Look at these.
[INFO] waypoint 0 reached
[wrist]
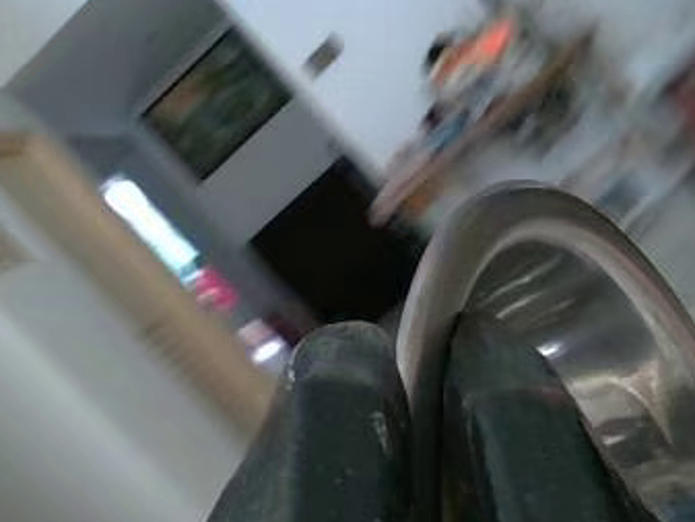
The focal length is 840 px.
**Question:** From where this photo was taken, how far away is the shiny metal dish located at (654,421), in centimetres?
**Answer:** 17.3cm.

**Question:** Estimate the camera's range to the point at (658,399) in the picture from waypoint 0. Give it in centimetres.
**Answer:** 17.1cm.

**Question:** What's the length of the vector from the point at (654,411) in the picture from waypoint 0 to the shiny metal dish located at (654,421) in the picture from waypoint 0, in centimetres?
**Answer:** 0.2cm.

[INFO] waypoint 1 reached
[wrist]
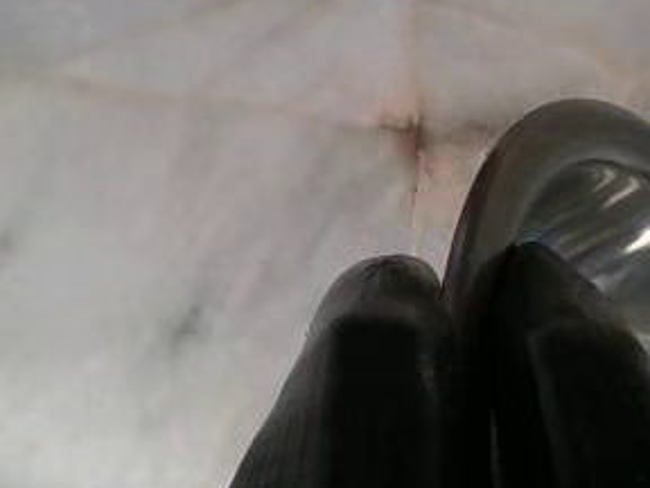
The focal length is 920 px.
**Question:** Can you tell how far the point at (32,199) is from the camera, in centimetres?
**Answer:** 73.2cm.

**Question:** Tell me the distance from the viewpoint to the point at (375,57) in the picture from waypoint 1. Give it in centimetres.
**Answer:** 67.8cm.

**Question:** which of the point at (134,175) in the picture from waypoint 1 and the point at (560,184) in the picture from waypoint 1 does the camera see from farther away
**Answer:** The point at (134,175) in the picture from waypoint 1.

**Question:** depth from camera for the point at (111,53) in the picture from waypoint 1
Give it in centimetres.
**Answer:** 72.2cm.

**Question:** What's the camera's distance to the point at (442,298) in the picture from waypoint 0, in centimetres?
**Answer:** 9.3cm.

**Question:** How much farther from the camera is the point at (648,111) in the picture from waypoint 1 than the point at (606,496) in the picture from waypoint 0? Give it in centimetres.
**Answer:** 57.7cm.

